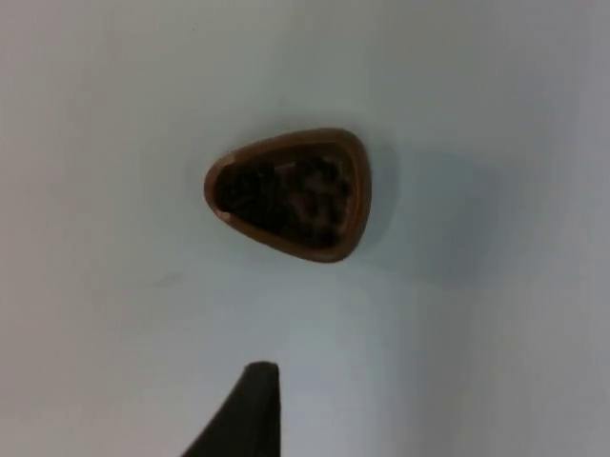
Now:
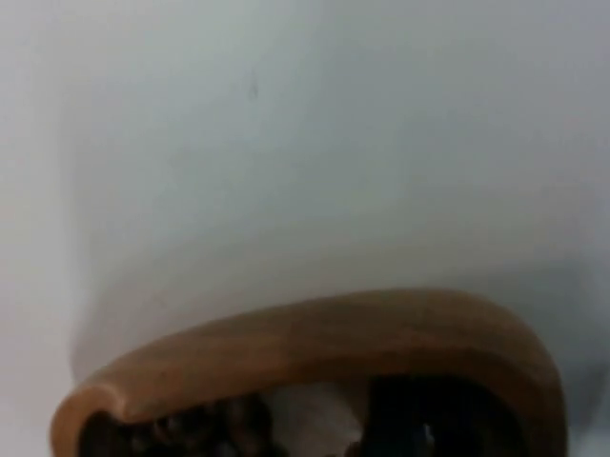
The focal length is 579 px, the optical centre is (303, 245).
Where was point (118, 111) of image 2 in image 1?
[244, 92]
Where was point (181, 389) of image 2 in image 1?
[244, 167]
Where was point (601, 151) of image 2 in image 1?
[386, 139]
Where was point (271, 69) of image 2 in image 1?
[294, 91]
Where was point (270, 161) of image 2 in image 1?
[286, 118]
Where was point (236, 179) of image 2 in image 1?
[274, 121]
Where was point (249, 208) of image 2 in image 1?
[275, 132]
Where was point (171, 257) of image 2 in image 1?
[245, 142]
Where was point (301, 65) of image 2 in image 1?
[303, 92]
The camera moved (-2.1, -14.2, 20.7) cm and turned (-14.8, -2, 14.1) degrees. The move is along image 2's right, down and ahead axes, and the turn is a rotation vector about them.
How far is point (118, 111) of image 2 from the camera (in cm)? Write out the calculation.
Same point in image 1: (244, 92)
Lens distortion: small
With the camera's turn undone = (244, 92) rotated by (14.8, 2, -14.1) degrees = (200, -62)
Shift in y = -62 - 111 = -173 px
Pixels from centre = -62 - 245 = -307 px
Depth = (focal length · move down - pixels from centre · move ahead) / shift = (579 · (-14.2) - (-307) · 20.7) / (-173) = (-8221.8 - (-6354.9)) / (-173) = -1866.9 / (-173) = 10.8 cm
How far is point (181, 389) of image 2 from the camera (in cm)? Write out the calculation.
Same point in image 1: (244, 167)
Lens distortion: small
With the camera's turn undone = (244, 167) rotated by (14.8, 2, -14.1) degrees = (223, 24)
Shift in y = 24 - 389 = -365 px
Pixels from centre = 24 - 245 = -221 px
Depth = (focal length · move down - pixels from centre · move ahead) / shift = (579 · (-14.2) - (-221) · 20.7) / (-365) = (-8221.8 - (-4574.7)) / (-365) = -3647.1 / (-365) = 10.0 cm
